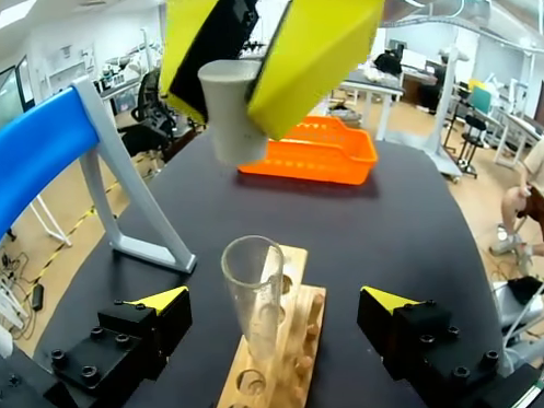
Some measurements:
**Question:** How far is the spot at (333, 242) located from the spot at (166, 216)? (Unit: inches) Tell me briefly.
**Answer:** 11.4 in or so.

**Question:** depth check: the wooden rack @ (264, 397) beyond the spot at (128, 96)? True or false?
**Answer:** False

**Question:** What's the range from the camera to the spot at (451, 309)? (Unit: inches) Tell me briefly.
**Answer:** Maybe 9.1 in.

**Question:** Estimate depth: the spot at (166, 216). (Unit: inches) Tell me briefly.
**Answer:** I'd estimate 15.4 in.

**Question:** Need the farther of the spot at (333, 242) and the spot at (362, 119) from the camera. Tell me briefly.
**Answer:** The more distant is the spot at (362, 119).

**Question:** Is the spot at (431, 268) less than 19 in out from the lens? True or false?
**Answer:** True

